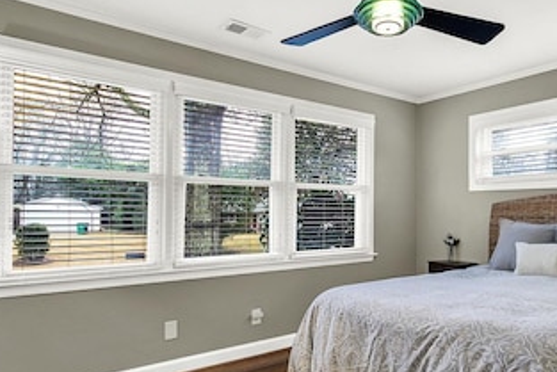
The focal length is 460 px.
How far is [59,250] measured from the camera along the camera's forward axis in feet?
10.9

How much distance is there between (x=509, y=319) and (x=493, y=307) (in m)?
0.26

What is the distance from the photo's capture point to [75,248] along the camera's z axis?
11.1ft

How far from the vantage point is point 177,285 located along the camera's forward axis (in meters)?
3.70

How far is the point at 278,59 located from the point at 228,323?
2315 mm

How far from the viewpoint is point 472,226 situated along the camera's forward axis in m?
4.46

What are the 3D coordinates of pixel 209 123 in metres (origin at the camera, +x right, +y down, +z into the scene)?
(-0.51, -0.49, 3.93)

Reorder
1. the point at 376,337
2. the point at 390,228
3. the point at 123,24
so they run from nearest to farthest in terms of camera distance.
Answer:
the point at 376,337 < the point at 123,24 < the point at 390,228

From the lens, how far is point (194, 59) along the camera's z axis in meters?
3.89

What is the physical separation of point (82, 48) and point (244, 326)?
2410mm

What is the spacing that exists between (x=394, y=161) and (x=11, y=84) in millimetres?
3427

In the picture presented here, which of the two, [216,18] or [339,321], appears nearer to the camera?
[339,321]

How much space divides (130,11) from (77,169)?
1.15 meters

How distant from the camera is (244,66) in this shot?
411 centimetres

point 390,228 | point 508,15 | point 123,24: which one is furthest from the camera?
point 390,228

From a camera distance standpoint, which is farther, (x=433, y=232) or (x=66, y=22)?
(x=433, y=232)

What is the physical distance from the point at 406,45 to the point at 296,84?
113cm

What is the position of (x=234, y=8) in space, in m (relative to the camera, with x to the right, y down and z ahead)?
(-0.25, -1.18, 3.27)

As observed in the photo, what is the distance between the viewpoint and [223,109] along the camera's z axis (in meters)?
4.01

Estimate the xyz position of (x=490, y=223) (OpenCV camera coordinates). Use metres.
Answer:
(2.10, 0.37, 4.18)

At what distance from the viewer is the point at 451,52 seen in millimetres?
3727

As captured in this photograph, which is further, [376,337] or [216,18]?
[216,18]

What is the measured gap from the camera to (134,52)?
3661 millimetres
